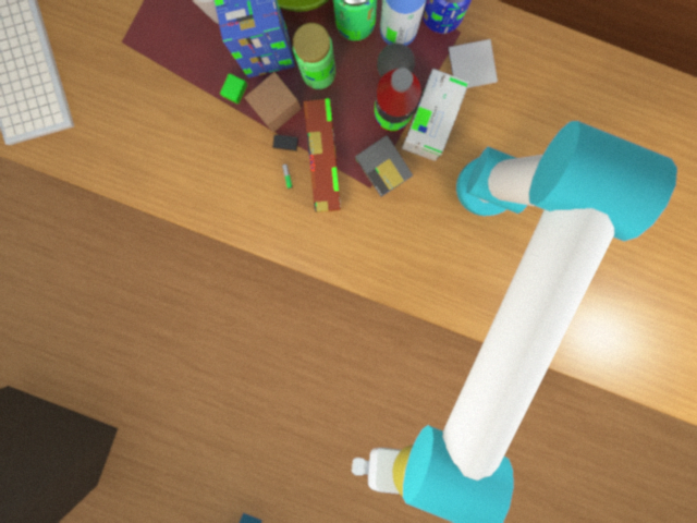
Can you tell if the jar at (x=315, y=55) is closer to the camera than the box at (x=383, y=166)? Format: JSON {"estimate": true}
Is the bottle at (x=396, y=99) at a shallower depth than pixel (x=359, y=154)? Format: JSON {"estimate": true}
Is pixel (x=454, y=391) out past 1m from the camera? Format: JSON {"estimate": true}
So how far away from us is pixel (x=630, y=445) in this picture? In m, please. Format: JSON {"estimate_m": 1.578}
I'd like to know the distance between the bottle at (x=396, y=99) and the box at (x=383, y=166). In m, please. Format: JSON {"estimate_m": 0.153}
